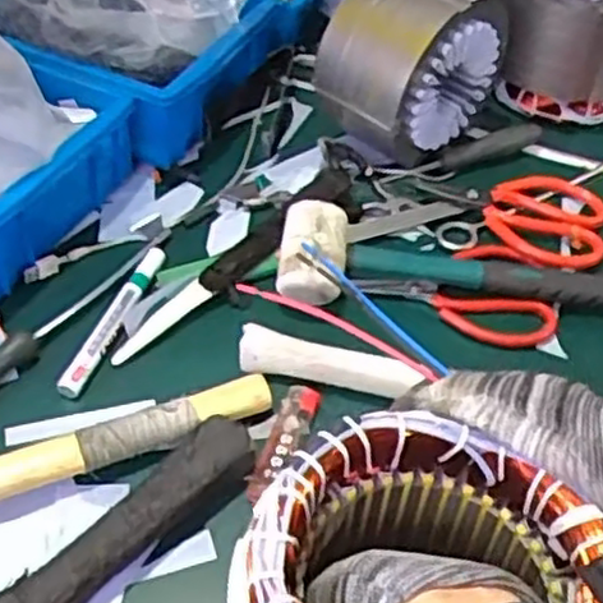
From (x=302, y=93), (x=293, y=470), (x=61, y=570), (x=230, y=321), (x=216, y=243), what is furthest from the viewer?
(x=302, y=93)

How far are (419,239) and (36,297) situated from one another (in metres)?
0.298

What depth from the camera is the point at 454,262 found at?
64.8 centimetres

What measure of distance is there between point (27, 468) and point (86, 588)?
0.084 meters

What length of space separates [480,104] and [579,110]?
102mm

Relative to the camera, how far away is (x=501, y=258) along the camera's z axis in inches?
26.50

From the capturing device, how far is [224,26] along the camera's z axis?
73.5cm

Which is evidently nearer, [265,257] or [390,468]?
[390,468]

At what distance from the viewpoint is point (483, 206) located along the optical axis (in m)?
0.703

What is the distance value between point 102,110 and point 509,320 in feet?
1.160

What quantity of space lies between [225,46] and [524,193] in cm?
27.8

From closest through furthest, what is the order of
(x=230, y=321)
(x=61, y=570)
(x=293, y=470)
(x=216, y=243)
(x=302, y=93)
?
(x=293, y=470), (x=61, y=570), (x=230, y=321), (x=216, y=243), (x=302, y=93)

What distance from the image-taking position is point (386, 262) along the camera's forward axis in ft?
2.109

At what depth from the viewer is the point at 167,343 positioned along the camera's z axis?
61.1 cm

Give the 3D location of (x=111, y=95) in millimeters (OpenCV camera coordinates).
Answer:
(-149, -162, 672)

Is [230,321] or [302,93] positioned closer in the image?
[230,321]

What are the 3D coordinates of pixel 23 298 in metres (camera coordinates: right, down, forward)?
(-0.205, -0.002, 0.639)

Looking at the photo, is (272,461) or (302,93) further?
(302,93)

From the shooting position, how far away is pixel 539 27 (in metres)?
0.750

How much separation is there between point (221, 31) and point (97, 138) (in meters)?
0.154

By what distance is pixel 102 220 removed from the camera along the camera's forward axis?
2.282 ft

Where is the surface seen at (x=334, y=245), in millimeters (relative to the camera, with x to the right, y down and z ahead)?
(23, -40, 624)

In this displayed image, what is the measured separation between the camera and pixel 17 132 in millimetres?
645
